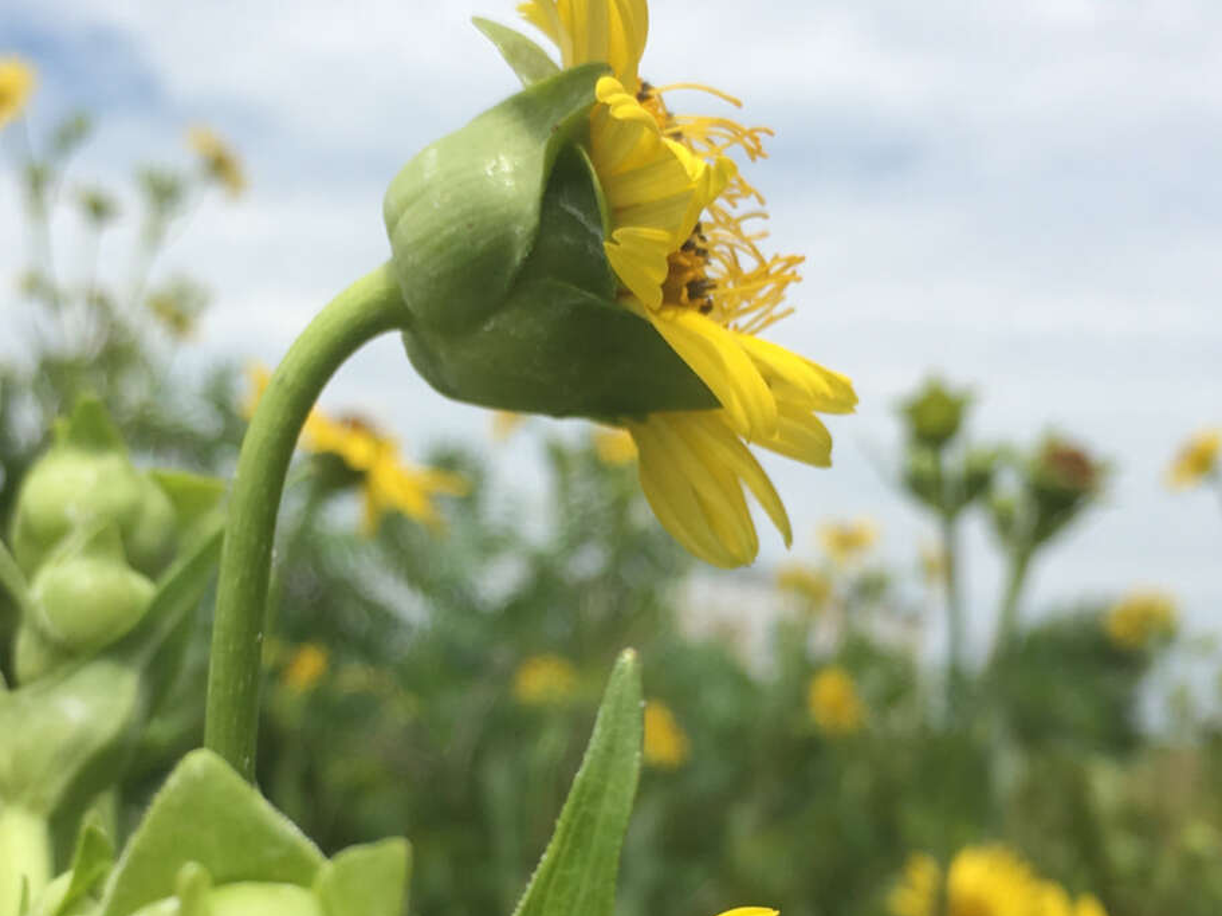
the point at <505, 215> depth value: 20 centimetres.
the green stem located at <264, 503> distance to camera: 20 centimetres.
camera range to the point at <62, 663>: 26 centimetres.
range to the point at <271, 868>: 17 centimetres.
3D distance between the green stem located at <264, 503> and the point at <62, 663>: 6 centimetres.
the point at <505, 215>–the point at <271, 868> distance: 6 centimetres.
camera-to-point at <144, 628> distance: 26 centimetres.
